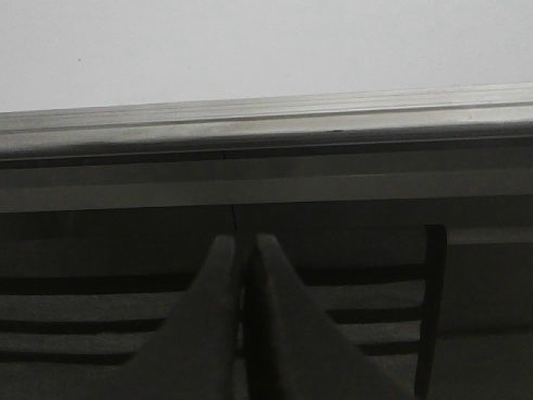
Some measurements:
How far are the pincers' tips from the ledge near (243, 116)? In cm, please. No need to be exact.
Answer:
The ledge near (243, 116) lies roughly 13 cm from the fingertips.
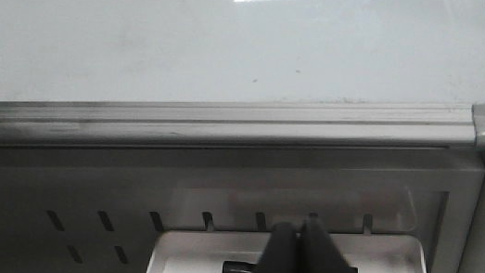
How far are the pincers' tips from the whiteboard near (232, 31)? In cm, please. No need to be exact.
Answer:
The whiteboard near (232, 31) lies roughly 15 cm from the fingertips.
